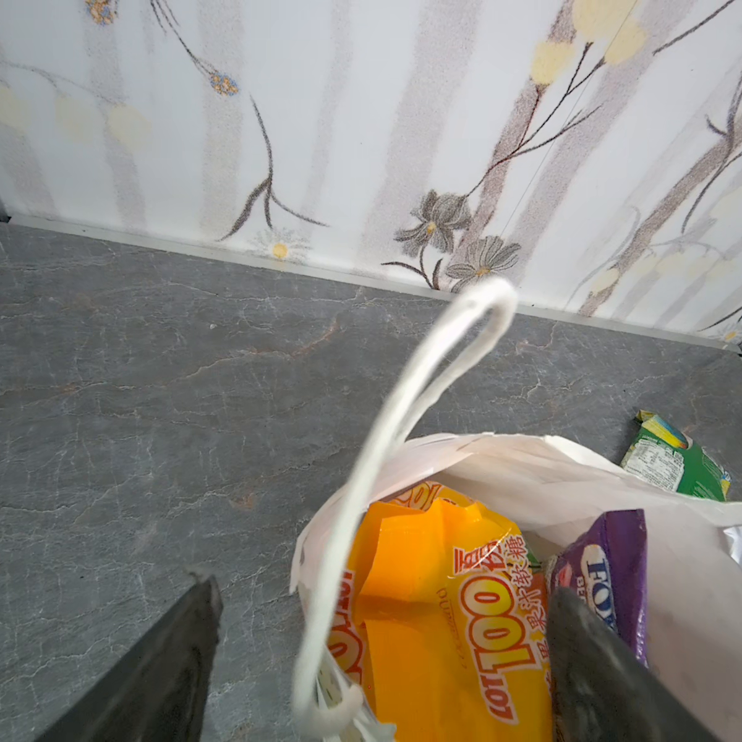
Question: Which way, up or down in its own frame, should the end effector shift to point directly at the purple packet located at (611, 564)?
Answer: down

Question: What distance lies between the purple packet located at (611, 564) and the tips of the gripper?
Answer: approx. 0.123 m

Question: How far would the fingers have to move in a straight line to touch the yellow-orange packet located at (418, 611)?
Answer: approx. 0.121 m

